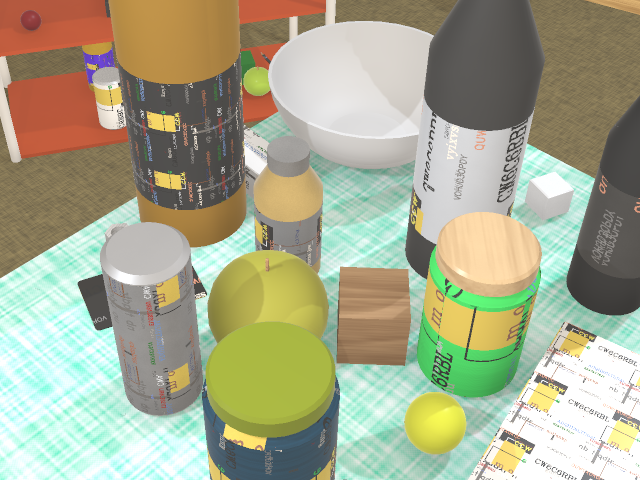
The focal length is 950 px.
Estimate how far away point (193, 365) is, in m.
0.617
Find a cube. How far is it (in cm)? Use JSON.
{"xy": [373, 316], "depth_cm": 64.0}
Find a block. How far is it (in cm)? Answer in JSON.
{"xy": [549, 195], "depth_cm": 76.9}
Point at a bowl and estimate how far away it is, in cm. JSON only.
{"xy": [354, 91], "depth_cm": 89.0}
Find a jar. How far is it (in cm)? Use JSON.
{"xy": [478, 303], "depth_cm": 58.4}
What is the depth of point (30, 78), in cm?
219.6
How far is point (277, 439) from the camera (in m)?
0.468
